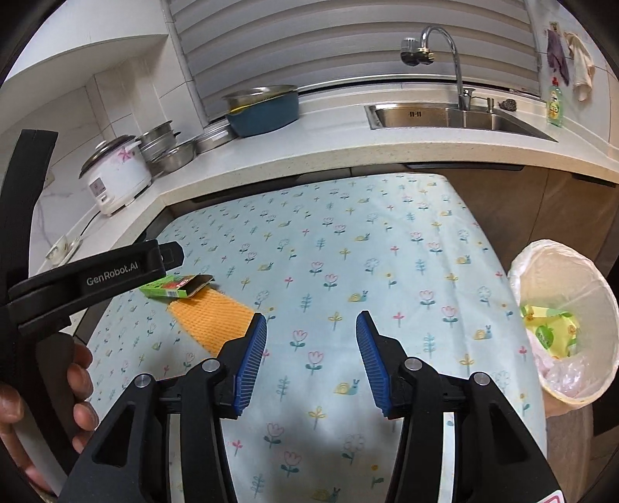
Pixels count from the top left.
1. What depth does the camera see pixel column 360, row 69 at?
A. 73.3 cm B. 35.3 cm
A. 73.3 cm
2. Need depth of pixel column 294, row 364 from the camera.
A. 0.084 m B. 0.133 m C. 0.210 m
C. 0.210 m
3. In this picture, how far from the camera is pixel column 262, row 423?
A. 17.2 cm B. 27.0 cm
A. 17.2 cm
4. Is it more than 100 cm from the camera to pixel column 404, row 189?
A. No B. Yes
A. No
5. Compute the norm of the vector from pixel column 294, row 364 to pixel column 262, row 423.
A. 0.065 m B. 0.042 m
A. 0.065 m
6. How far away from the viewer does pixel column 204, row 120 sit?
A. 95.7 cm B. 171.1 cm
A. 95.7 cm
